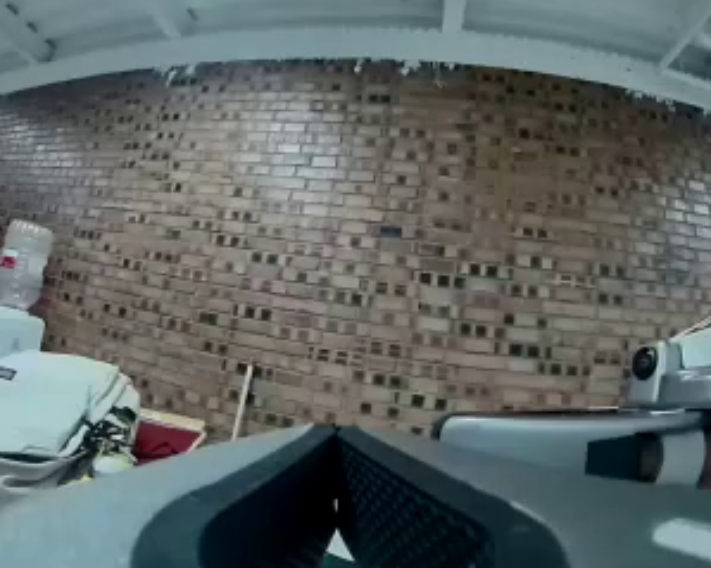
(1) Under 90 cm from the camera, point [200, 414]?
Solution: nope
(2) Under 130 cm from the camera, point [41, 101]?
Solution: nope
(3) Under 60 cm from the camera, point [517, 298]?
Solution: nope
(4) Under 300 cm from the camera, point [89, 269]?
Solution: yep
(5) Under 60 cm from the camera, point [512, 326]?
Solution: nope
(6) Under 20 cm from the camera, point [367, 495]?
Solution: yep
